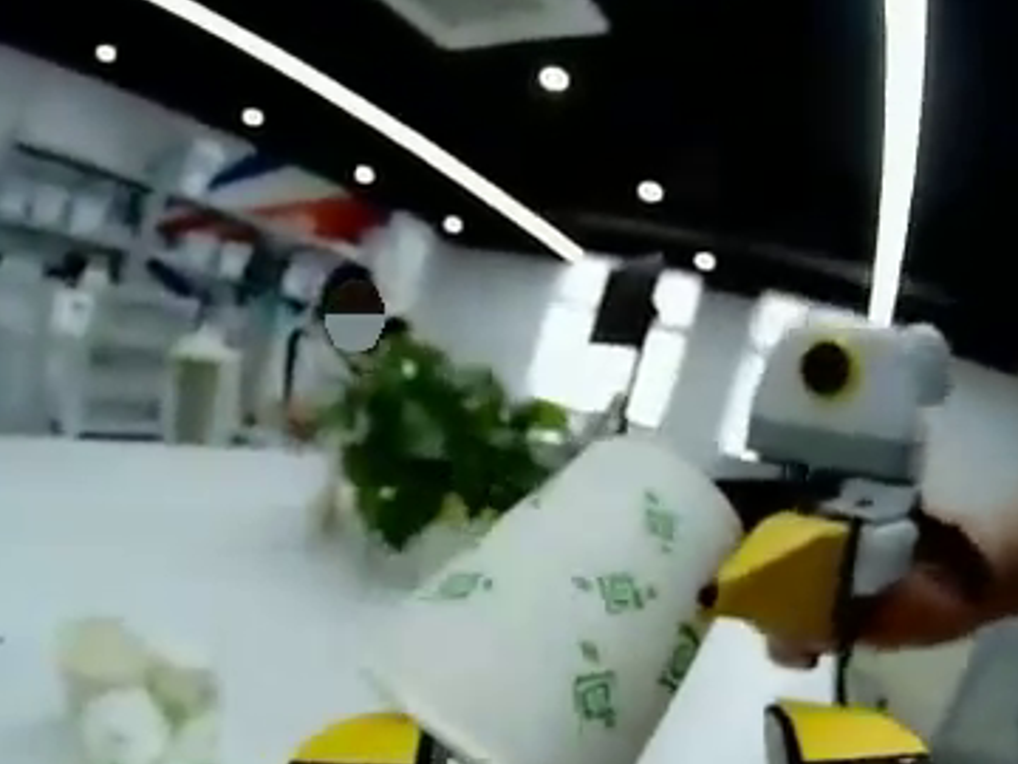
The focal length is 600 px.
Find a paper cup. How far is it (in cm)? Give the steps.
Pixel: (615, 575)
Edge pixels: (471, 549), (676, 685)
Size in pixels = sqrt((676 - 471)**2 + (685 - 549)**2) = 246 px
Actual size ~ 5.2 cm
Distance = focal length * actual size / size in pixels = 600 * 5.2 / 246 = 12.7 cm
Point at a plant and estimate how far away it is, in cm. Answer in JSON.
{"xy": [434, 434], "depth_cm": 67.7}
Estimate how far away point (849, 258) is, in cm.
447.6
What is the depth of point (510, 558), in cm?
11.8
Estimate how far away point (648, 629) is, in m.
0.119
